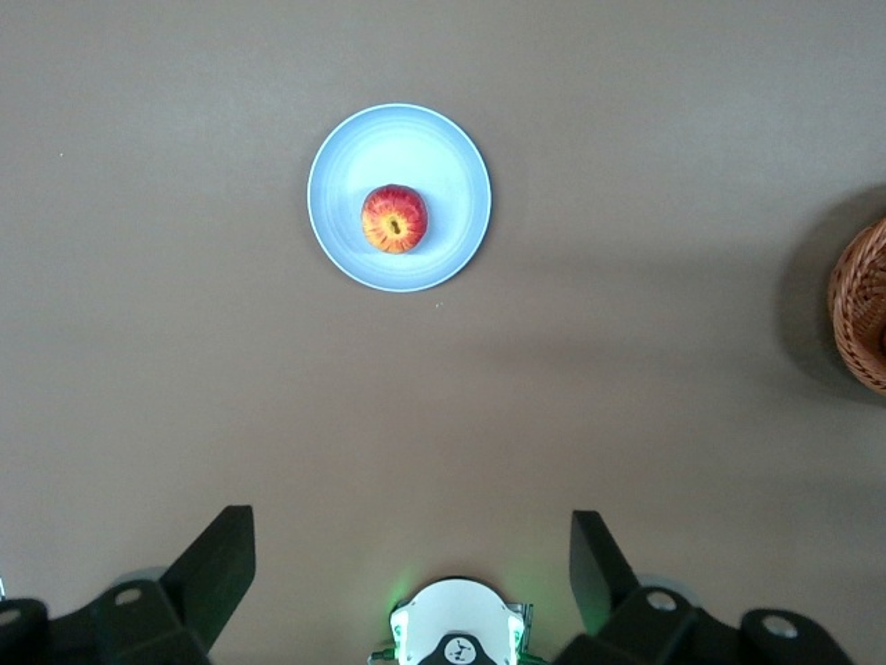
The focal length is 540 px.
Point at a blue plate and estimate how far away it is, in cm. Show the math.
Position in the image: (402, 144)
Endpoints: (399, 104), (399, 291)
Apparent size = 291 - 104 = 187 px
Physical size: about 19.9 cm
Distance = focal length * physical size / apparent size = 540 * 19.9 / 187 = 57.5 cm
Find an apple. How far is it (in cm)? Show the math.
Position in the image: (395, 214)
Endpoints: (394, 184), (394, 252)
Apparent size = 252 - 184 = 68 px
Physical size: about 6.9 cm
Distance = focal length * physical size / apparent size = 540 * 6.9 / 68 = 54.8 cm
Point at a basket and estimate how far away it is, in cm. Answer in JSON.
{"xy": [856, 290], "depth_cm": 56.4}
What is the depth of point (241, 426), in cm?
69.3
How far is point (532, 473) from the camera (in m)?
0.701
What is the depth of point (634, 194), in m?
0.601
